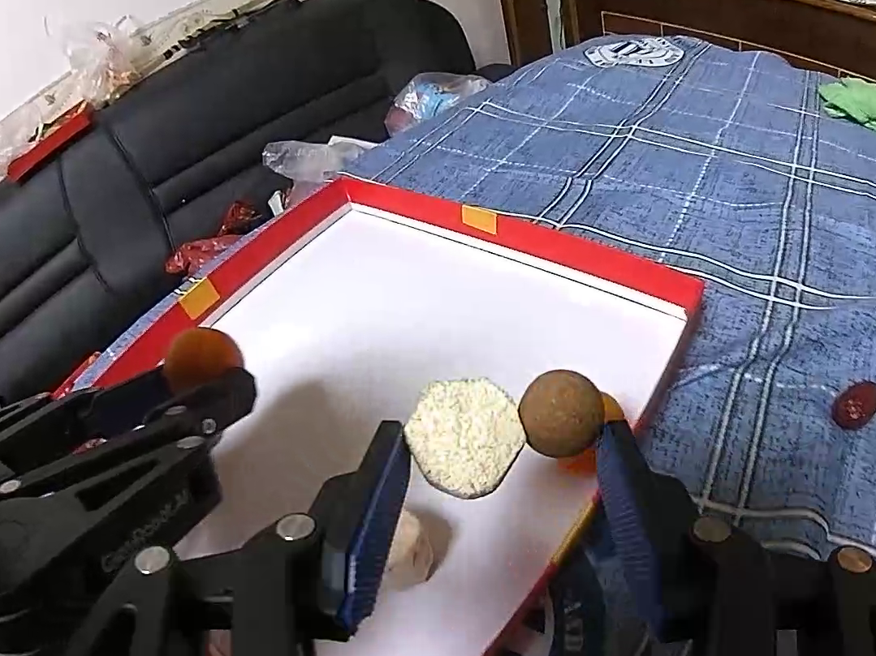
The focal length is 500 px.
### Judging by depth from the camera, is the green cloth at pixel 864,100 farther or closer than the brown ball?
farther

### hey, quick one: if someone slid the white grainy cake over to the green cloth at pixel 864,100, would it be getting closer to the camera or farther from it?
farther

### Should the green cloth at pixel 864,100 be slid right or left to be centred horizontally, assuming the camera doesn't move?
left

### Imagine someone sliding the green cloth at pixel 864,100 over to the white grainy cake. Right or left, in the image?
left

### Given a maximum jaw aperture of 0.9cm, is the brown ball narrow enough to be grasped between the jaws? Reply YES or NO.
NO

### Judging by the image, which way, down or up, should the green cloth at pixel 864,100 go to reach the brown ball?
down

